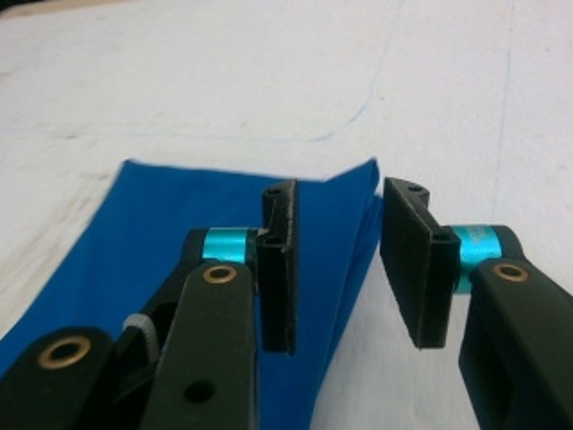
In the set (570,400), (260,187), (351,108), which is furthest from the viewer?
(351,108)

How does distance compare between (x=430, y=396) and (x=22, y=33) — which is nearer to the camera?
(x=430, y=396)

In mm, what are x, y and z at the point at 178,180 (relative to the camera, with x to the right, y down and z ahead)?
(-62, -20, 228)

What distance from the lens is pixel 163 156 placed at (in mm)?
255

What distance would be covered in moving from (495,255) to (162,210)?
0.181 m

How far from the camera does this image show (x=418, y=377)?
5.26 inches

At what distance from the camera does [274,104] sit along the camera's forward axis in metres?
0.249

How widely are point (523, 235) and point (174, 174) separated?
18.2 cm

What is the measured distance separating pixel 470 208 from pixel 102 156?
0.786 ft

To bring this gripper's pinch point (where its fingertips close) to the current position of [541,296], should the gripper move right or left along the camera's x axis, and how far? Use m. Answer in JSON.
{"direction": "right", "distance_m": 0.029}

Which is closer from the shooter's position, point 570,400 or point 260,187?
point 570,400

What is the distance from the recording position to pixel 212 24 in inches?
13.70

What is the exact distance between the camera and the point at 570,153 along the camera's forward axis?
0.535 ft

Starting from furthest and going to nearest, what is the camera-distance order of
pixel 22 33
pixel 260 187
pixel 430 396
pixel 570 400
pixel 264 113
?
1. pixel 22 33
2. pixel 264 113
3. pixel 260 187
4. pixel 430 396
5. pixel 570 400

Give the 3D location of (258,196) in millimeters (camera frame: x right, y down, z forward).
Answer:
(-14, -10, 199)

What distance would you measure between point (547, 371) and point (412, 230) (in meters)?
0.043

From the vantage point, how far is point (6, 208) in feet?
0.915

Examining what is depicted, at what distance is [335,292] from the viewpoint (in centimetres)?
15.8

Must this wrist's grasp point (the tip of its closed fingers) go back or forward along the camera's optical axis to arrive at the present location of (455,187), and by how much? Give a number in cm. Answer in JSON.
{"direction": "forward", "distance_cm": 6.0}

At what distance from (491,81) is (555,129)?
0.151ft

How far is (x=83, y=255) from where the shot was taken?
0.221 meters

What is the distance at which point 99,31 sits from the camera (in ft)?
1.396

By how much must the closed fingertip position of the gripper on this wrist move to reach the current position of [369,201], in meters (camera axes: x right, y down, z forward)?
(0.025, -0.013, 0.068)

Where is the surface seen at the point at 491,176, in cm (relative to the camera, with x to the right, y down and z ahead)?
(9.1, -1.7, 16.9)

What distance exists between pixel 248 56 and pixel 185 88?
53 millimetres

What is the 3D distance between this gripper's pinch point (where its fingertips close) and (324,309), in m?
0.055

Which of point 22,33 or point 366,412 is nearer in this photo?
point 366,412
